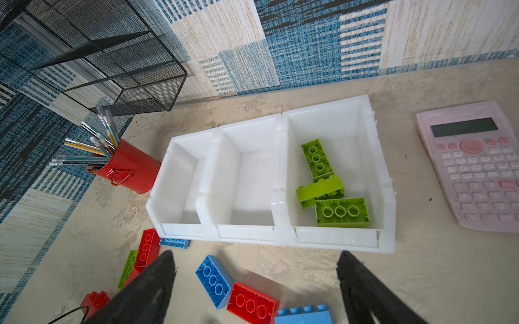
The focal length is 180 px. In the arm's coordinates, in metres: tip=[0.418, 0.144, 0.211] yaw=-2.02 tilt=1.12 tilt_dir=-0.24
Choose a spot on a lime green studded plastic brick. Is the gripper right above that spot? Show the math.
Lime green studded plastic brick: at (338, 213)
Going straight down, the gripper lands at: (312, 283)
Error right in the picture ≈ 0.051 m
Error up in the picture ≈ 0.074 m
Picture right, in the arm's axes = (cos(yaw), sin(yaw)) = (cos(-2.02), sin(-2.02)) = (-0.434, -0.901)
Picture up, in the arm's axes = (-sin(yaw), cos(yaw)) = (0.901, -0.434)
Move = error right * picture right + error up * picture up = 0.051 * (-0.434, -0.901) + 0.074 * (0.901, -0.434) = (0.045, -0.078) m
New position = tip + move = (0.418, 0.144) + (0.045, -0.078) = (0.463, 0.066) m
Distance to move = sqrt(0.045^2 + (-0.078)^2) = 0.090 m
Lined up (within 0.02 m)? 0.090 >= 0.02, so no
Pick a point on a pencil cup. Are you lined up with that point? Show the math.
Pencil cup: at (130, 170)
Going straight down, the gripper lands at: (312, 283)
Error right in the picture ≈ -0.353 m
Error up in the picture ≈ 0.206 m
Picture right, in the arm's axes = (cos(yaw), sin(yaw)) = (cos(-2.02), sin(-2.02)) = (-0.434, -0.901)
Picture up, in the arm's axes = (-sin(yaw), cos(yaw)) = (0.901, -0.434)
Move = error right * picture right + error up * picture up = -0.353 * (-0.434, -0.901) + 0.206 * (0.901, -0.434) = (0.339, 0.229) m
New position = tip + move = (0.418, 0.144) + (0.339, 0.229) = (0.757, 0.373) m
Distance to move = sqrt(0.339^2 + 0.229^2) = 0.409 m
Lined up (within 0.02 m)? 0.409 >= 0.02, so no
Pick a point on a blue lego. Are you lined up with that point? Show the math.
Blue lego: at (215, 279)
Going straight down, the gripper lands at: (312, 283)
Error right in the picture ≈ -0.142 m
Error up in the picture ≈ 0.007 m
Picture right, in the arm's axes = (cos(yaw), sin(yaw)) = (cos(-2.02), sin(-2.02)) = (-0.434, -0.901)
Picture up, in the arm's axes = (-sin(yaw), cos(yaw)) = (0.901, -0.434)
Move = error right * picture right + error up * picture up = -0.142 * (-0.434, -0.901) + 0.007 * (0.901, -0.434) = (0.068, 0.125) m
New position = tip + move = (0.418, 0.144) + (0.068, 0.125) = (0.486, 0.269) m
Distance to move = sqrt(0.068^2 + 0.125^2) = 0.142 m
Lined up (within 0.02 m)? 0.142 >= 0.02, so no
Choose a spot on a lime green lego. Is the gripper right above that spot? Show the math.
Lime green lego: at (132, 257)
Going straight down, the gripper lands at: (312, 283)
Error right in the picture ≈ -0.345 m
Error up in the picture ≈ 0.049 m
Picture right, in the arm's axes = (cos(yaw), sin(yaw)) = (cos(-2.02), sin(-2.02)) = (-0.434, -0.901)
Picture up, in the arm's axes = (-sin(yaw), cos(yaw)) = (0.901, -0.434)
Move = error right * picture right + error up * picture up = -0.345 * (-0.434, -0.901) + 0.049 * (0.901, -0.434) = (0.194, 0.290) m
New position = tip + move = (0.418, 0.144) + (0.194, 0.290) = (0.612, 0.434) m
Distance to move = sqrt(0.194^2 + 0.290^2) = 0.349 m
Lined up (within 0.02 m)? 0.349 >= 0.02, so no
